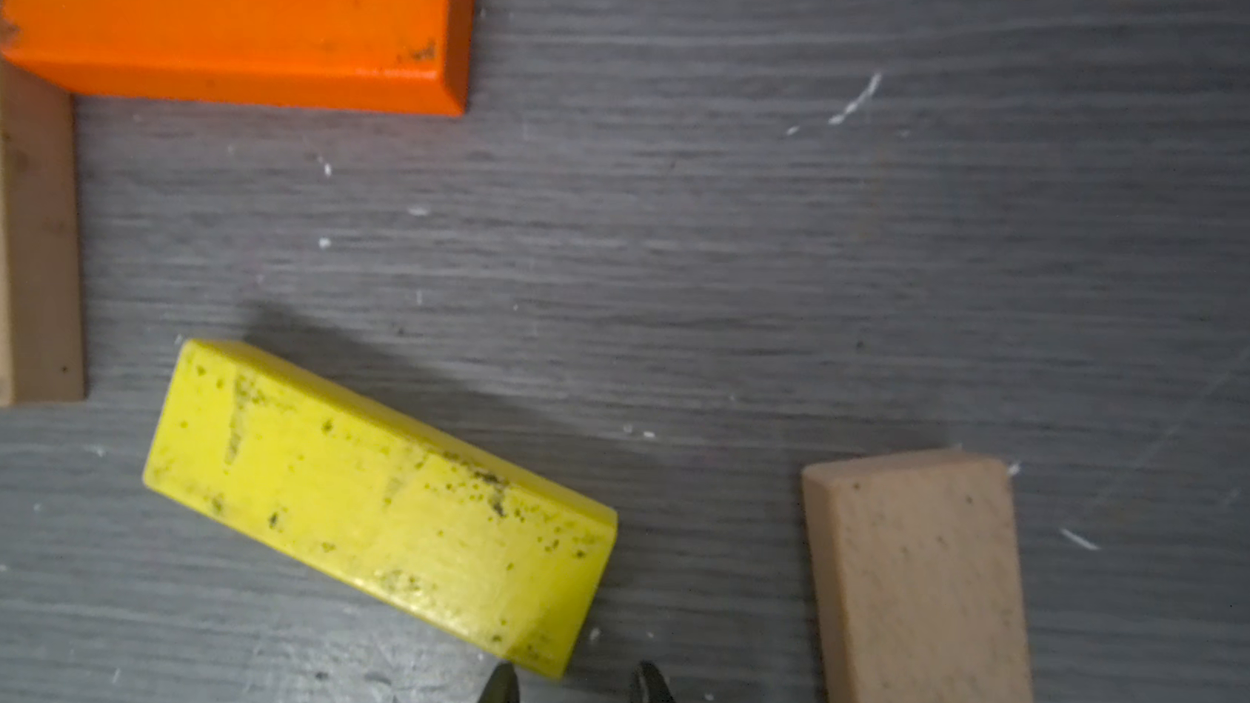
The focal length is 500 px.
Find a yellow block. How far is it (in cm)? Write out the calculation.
Location: (449, 532)
Opposite edges: (164, 406), (591, 599)
Span in the image = √((591 - 164)² + (599 - 406)²) = 469 px
Real span ≈ 8.8 cm
Distance from the camera = focal length × real span / span in the image = 500 × 8.8 / 469 = 9.4 cm
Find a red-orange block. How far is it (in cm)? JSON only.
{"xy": [261, 30], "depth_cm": 9.0}
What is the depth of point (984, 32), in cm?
9.1
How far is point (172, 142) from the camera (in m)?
0.11
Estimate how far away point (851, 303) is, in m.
0.10
